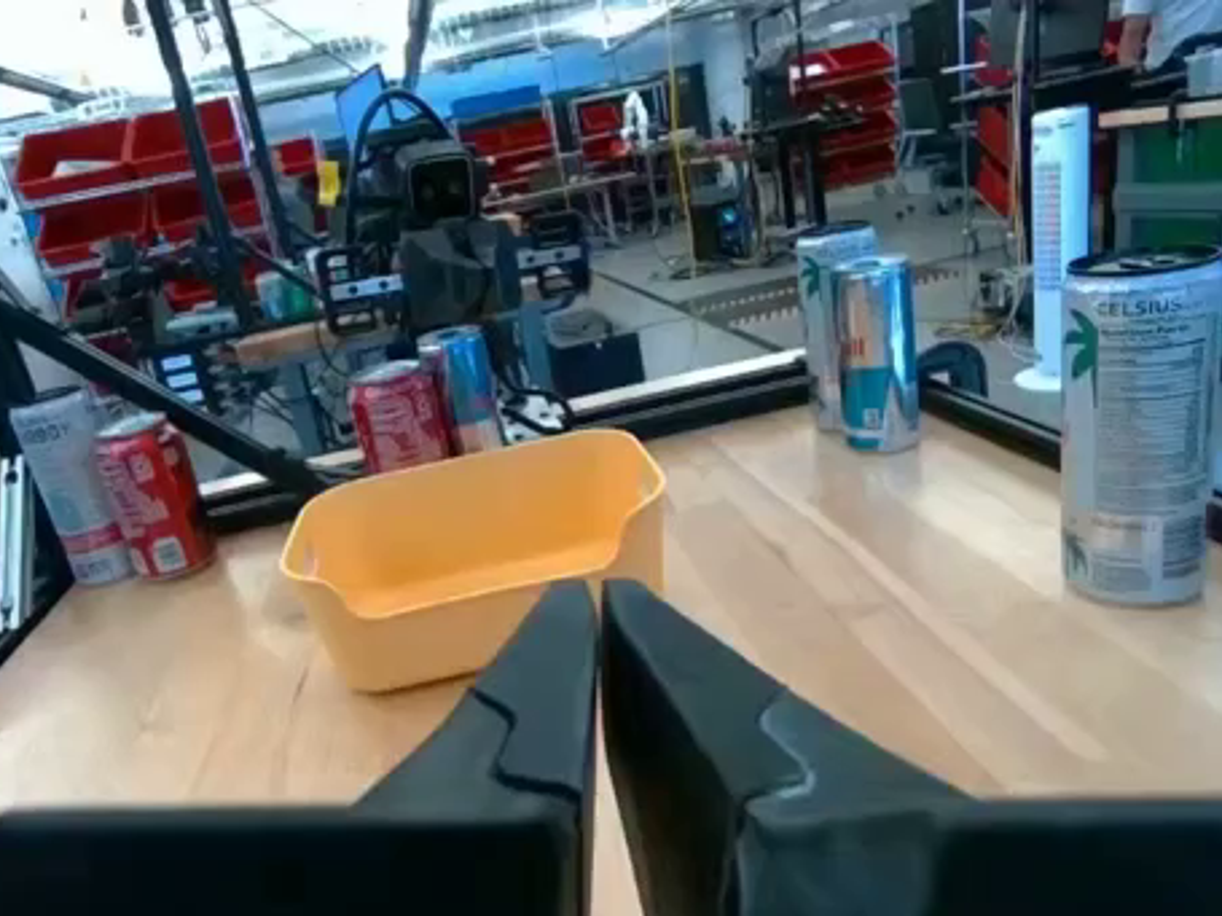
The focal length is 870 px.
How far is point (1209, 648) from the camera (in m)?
0.355
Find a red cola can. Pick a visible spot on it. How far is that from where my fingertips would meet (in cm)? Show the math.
Where the fingertips would meet: pixel (600, 627), depth ≈ 10.9 cm
Red cola can: pixel (146, 471), depth ≈ 65.4 cm
Ahead = object depth − fingertip depth = 65.4 − 10.9 = 54.5 cm
Right of the fingertips ≈ -28.8 cm
Down from the fingertips ≈ -2.4 cm
Total distance = √(ahead² + right² + down²) = √(54.5² + (-28.8)² + (-2.4)²) = 61.7 cm
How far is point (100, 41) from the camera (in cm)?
402.3
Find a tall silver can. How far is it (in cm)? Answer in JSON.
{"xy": [831, 243], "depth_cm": 65.3}
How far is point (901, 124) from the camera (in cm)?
458.3
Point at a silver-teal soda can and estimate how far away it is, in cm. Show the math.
Pixel: (874, 280)
Opposite edges: (842, 357), (914, 351)
Size in the image = √((914 − 842)² + (357 − 351)²) = 72 px
Actual size ≈ 4.8 cm
Distance = focal length × actual size ÷ size in the image = 870 × 4.8 ÷ 72 = 58.0 cm
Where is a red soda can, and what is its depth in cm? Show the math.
Pixel: (396, 398)
Opposite edges: (354, 426), (437, 405)
Size in the image = √((437 − 354)² + (426 − 405)²) = 86 px
Actual size ≈ 6.4 cm
Distance = focal length × actual size ÷ size in the image = 870 × 6.4 ÷ 86 = 64.7 cm
